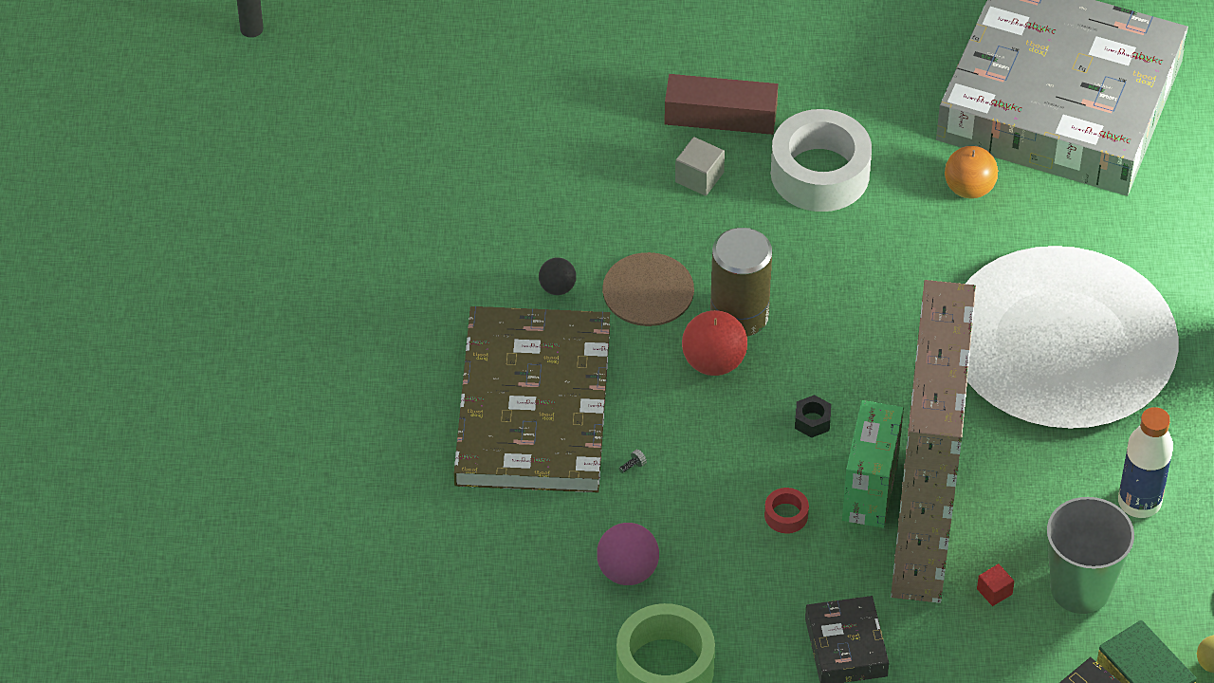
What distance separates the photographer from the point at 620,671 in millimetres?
3910

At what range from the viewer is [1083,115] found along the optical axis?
4.331 m

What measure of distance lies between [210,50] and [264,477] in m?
0.633

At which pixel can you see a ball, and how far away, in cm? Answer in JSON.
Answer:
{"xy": [557, 276], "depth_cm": 421.9}

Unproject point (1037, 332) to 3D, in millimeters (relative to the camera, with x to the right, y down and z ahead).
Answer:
(483, -10, 4213)

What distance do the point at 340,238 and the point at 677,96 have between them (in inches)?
16.89

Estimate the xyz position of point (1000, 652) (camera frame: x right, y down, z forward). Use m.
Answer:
(0.414, 0.327, 3.958)

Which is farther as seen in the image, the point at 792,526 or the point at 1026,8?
the point at 1026,8

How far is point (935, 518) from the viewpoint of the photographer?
3874 millimetres

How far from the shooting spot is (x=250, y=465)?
410.6cm

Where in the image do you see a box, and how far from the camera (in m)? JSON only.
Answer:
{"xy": [933, 440], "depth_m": 3.769}

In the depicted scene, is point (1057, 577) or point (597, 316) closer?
point (1057, 577)

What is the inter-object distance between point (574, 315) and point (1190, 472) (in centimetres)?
70.3

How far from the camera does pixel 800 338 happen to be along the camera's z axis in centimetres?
421.3

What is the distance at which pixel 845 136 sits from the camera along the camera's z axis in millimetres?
4346

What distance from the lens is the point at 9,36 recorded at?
4492mm

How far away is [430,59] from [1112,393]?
0.919 m

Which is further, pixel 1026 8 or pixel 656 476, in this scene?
pixel 1026 8

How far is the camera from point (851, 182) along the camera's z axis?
430.0 cm
